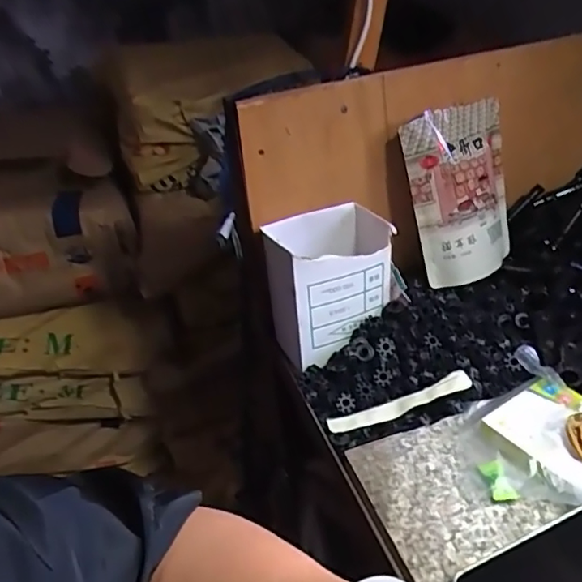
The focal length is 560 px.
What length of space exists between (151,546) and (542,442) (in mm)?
334

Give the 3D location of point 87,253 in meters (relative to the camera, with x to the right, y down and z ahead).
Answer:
(-0.363, -0.067, 0.989)

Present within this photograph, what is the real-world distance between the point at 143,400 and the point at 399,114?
2.710 ft

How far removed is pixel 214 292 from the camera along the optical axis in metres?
1.075

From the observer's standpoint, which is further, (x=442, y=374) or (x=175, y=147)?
(x=175, y=147)

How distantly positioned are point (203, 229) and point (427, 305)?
551mm

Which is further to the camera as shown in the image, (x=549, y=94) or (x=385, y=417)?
(x=549, y=94)

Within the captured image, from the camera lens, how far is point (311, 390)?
58.4 cm

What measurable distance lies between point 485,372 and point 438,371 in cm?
4.4

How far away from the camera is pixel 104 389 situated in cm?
115.7

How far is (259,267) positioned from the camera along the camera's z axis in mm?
1071

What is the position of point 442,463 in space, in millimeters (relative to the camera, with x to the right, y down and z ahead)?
(132, 150, 482)

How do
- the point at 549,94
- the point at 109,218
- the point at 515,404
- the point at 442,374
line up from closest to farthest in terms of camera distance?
the point at 515,404 → the point at 442,374 → the point at 549,94 → the point at 109,218

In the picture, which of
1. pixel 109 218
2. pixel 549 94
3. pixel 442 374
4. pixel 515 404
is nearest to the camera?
pixel 515 404

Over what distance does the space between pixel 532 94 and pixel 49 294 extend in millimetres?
844

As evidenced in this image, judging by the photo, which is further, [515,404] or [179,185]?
[179,185]

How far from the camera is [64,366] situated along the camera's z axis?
109.7 centimetres

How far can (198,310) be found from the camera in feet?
3.686

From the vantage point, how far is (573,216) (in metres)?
0.686

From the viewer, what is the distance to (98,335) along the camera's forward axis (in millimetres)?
1084

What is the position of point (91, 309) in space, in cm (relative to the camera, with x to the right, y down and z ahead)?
(-38.1, 3.5, 105.8)

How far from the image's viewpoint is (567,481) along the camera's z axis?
0.428 metres

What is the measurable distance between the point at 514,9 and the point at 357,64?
0.667 metres
